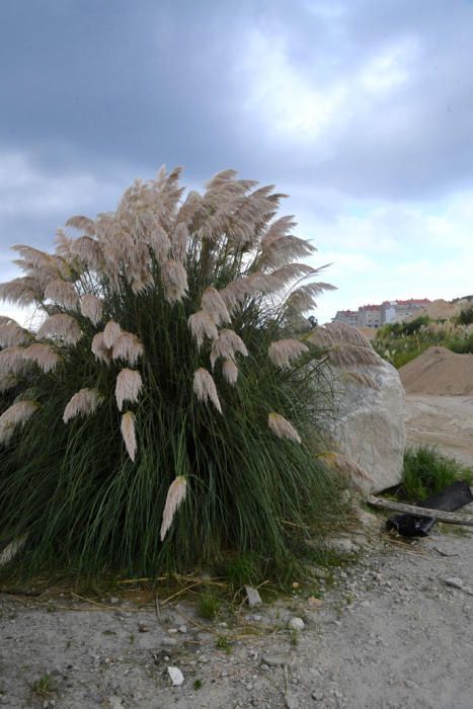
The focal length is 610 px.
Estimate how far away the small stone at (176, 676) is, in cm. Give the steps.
Opposite edges: (172, 665), (179, 686)
Physical size: about 8.5 cm
Size in pixels = sqrt((179 - 172)^2 + (686 - 665)^2) = 22 px
Depth = focal length * physical size / size in pixels = 610 * 8.5 / 22 = 235.7 cm
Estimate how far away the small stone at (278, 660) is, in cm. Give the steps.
Opposite edges: (261, 660), (290, 660)
Physical size: about 11.8 cm
Size in pixels = 290 - 261 = 29 px
Depth = focal length * physical size / size in pixels = 610 * 11.8 / 29 = 248.2 cm
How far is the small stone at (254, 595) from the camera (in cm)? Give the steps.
Opposite edges: (250, 585), (254, 607)
Physical size: about 11.0 cm
Size in pixels = sqrt((254 - 250)^2 + (607 - 585)^2) = 22 px
Depth = focal length * physical size / size in pixels = 610 * 11.0 / 22 = 305.0 cm
